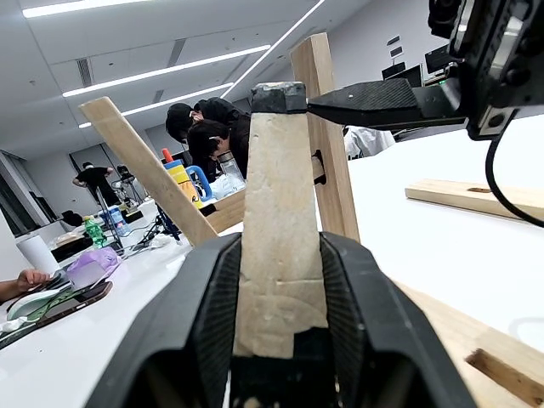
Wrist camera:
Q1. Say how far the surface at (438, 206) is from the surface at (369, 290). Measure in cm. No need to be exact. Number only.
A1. 37

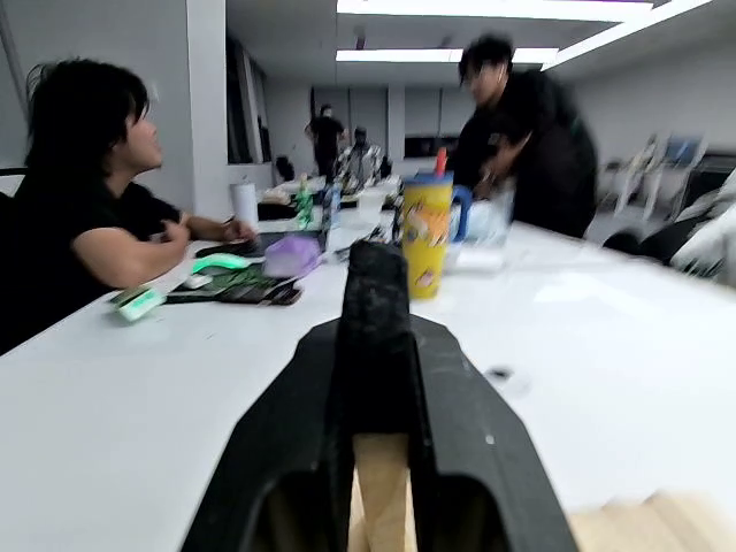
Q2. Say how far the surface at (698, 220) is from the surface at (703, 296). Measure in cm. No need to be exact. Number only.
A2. 89

